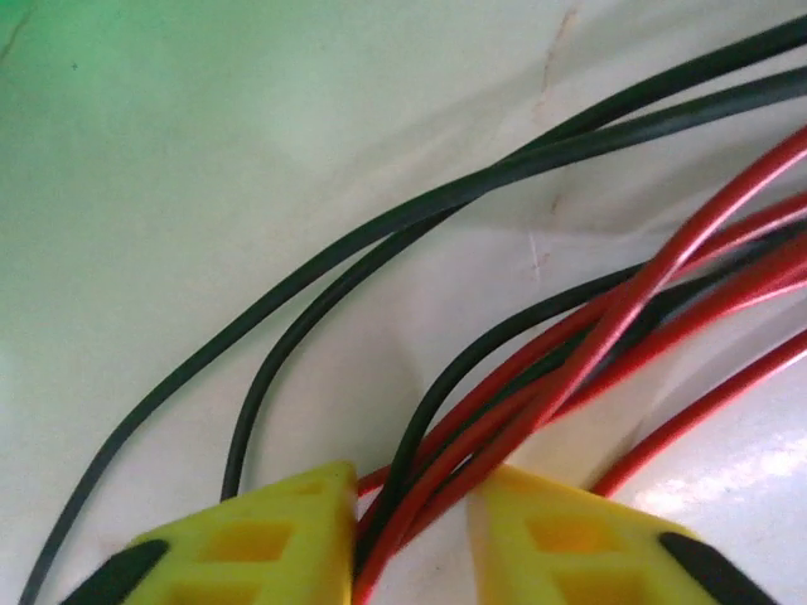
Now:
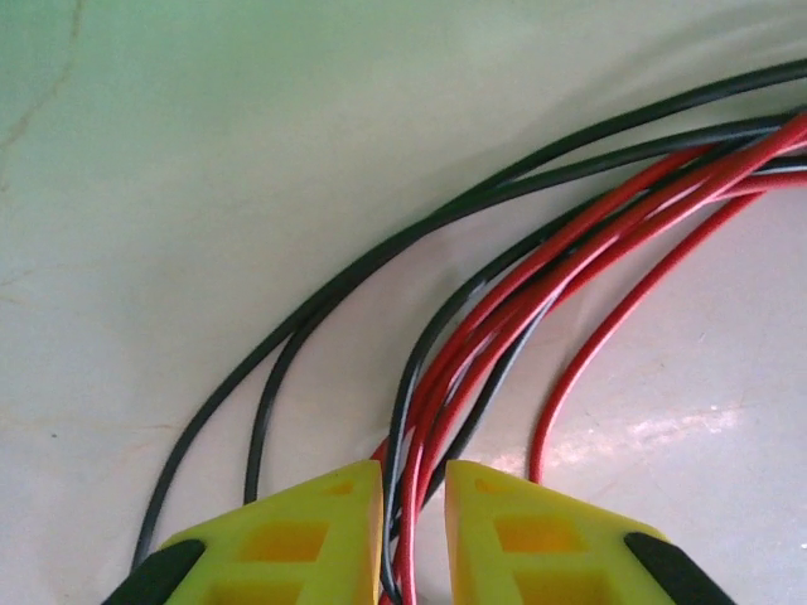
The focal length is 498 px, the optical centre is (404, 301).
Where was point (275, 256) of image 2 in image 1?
[41, 499]
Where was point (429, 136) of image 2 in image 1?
[137, 369]
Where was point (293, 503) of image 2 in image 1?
on the gripper
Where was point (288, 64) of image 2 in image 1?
[5, 327]
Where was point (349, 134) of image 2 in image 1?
[71, 379]
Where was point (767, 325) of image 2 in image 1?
hidden
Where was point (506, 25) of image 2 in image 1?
[174, 252]
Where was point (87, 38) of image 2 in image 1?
out of view
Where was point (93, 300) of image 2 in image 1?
out of view
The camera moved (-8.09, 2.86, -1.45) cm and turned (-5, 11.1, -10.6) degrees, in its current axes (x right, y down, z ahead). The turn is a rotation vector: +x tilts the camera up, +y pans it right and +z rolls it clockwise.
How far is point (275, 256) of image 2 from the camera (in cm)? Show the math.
In image 1: (41, 499)
Lens distortion: small
With the camera's turn undone = (41, 499) rotated by (5, -11.1, 10.6) degrees = (-153, 393)
Shift in x = -153 - 275 = -428 px
Pixels from centre = -153 - 404 = -557 px
Depth = (focal length × move right - pixels from centre × move ahead) / shift = (498 × (-8.09) - (-557) × (-1.45)) / (-428) = (-4028.82 - 807.65) / (-428) = -4836.47 / (-428) = 11.3 cm
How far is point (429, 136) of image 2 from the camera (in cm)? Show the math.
In image 1: (137, 369)
Lens distortion: small
With the camera's turn undone = (137, 369) rotated by (5, -11.1, 10.6) degrees = (-7, 265)
Shift in x = -7 - 429 = -436 px
Pixels from centre = -7 - 404 = -411 px
Depth = (focal length × move right - pixels from centre × move ahead) / shift = (498 × (-8.09) - (-411) × (-1.45)) / (-436) = (-4028.82 - 595.95) / (-436) = -4624.77 / (-436) = 10.6 cm
